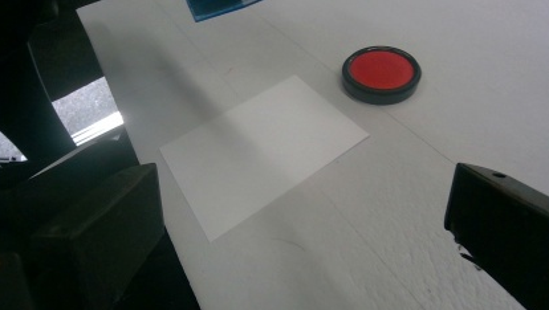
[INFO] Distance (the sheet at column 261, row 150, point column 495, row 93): 20 centimeters
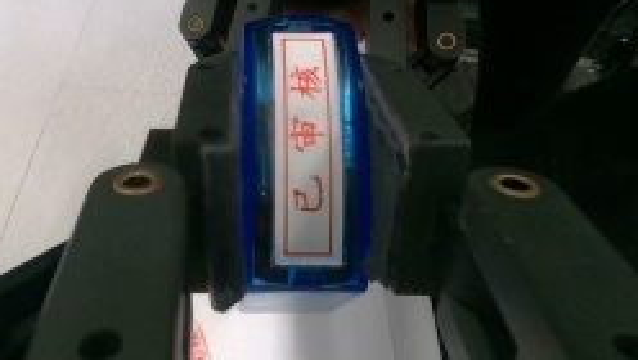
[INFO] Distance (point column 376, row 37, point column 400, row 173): 8 centimeters
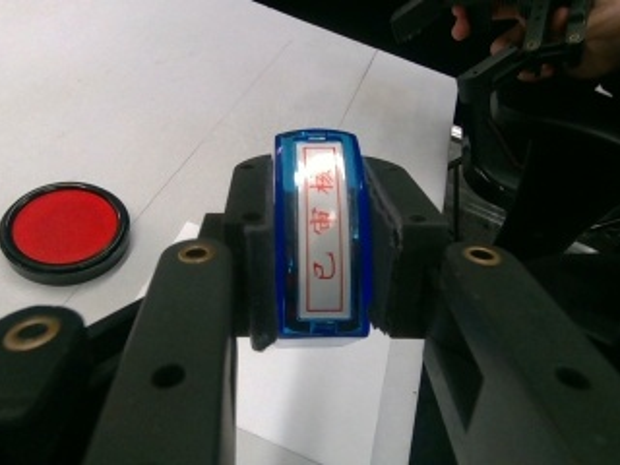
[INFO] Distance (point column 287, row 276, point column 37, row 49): 38 centimeters
